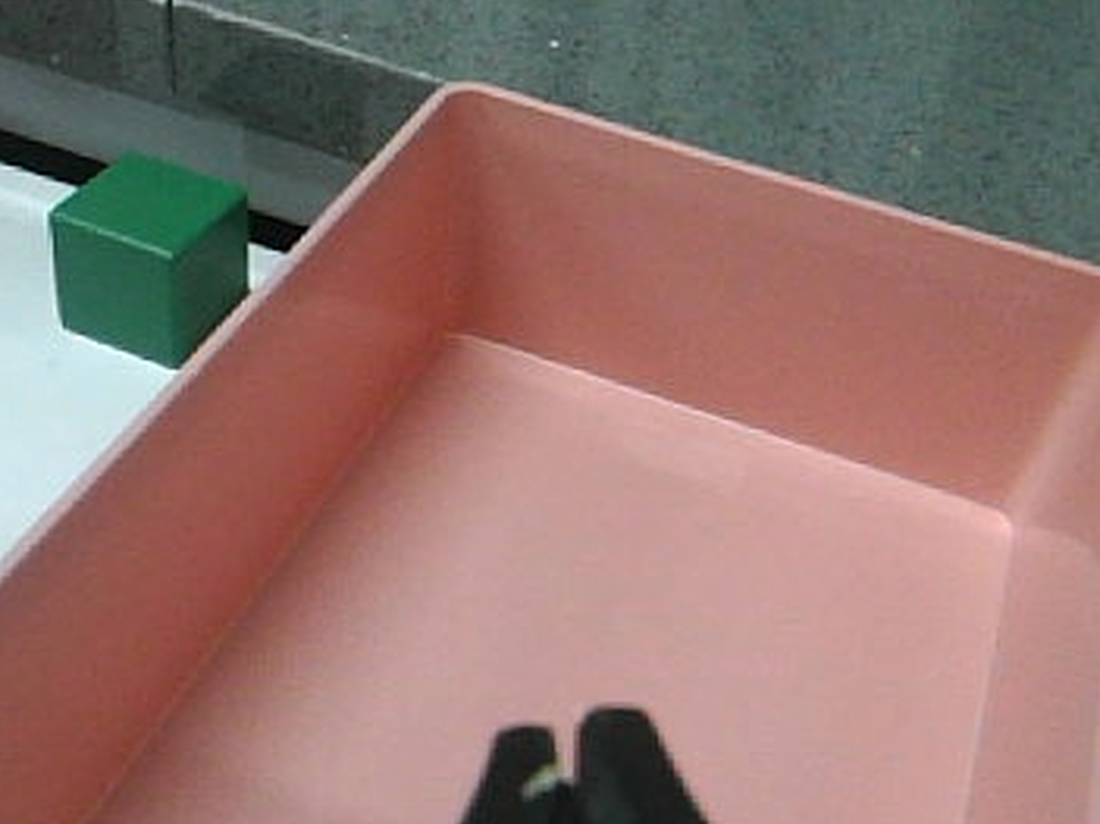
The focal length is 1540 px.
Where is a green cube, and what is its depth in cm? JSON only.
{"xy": [151, 233], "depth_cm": 51.5}
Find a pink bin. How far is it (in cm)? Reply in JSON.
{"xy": [597, 412], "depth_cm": 54.5}
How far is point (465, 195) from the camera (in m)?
0.52
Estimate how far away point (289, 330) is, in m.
0.43
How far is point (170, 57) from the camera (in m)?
0.55
